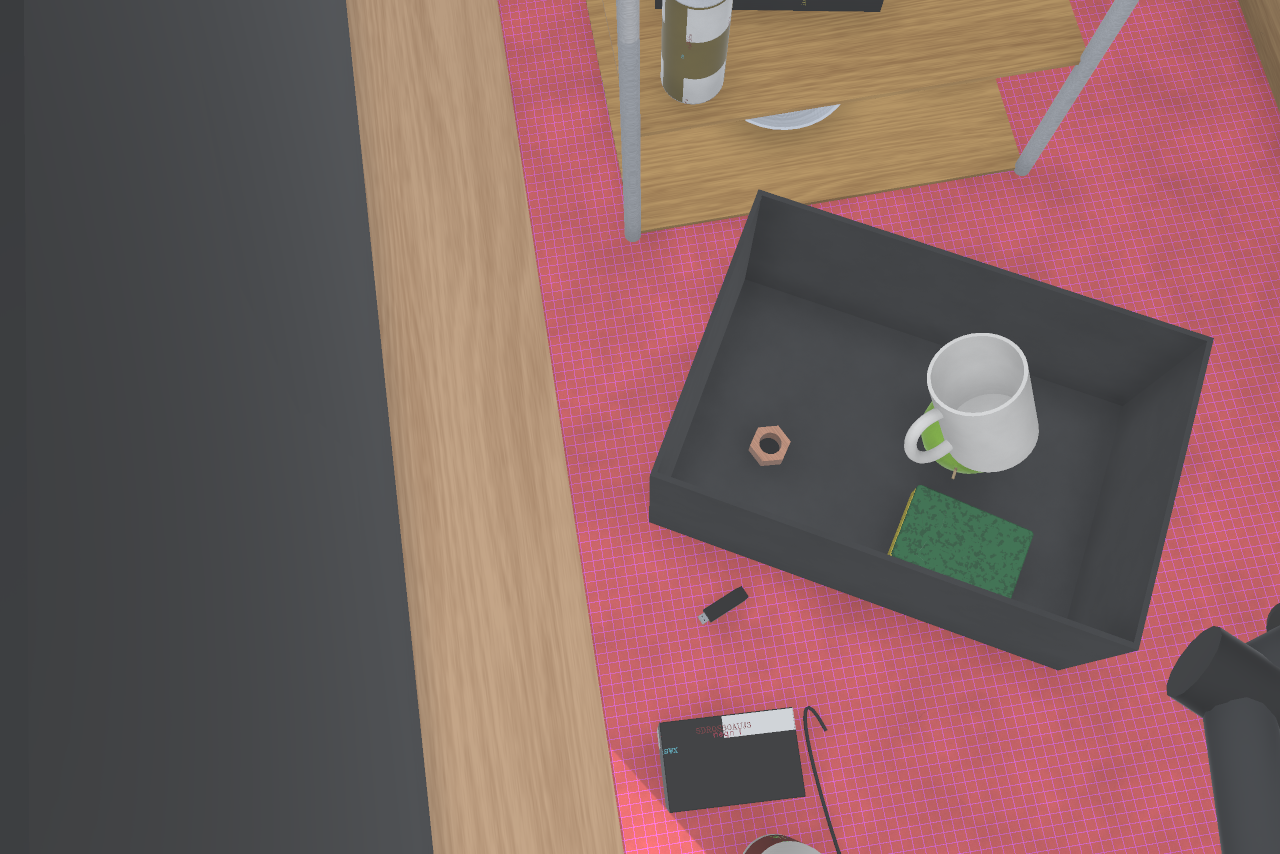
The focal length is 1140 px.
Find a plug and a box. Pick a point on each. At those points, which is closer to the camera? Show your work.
Plug: pixel (723, 605), depth ≈ 100.6 cm
Box: pixel (730, 760), depth ≈ 82.2 cm
Compare the depths: 82.2 < 100.6
Closer: box
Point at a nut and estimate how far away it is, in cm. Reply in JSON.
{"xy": [774, 435], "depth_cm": 104.5}
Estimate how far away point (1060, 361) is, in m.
1.03
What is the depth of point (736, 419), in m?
1.06
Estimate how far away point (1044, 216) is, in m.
1.12
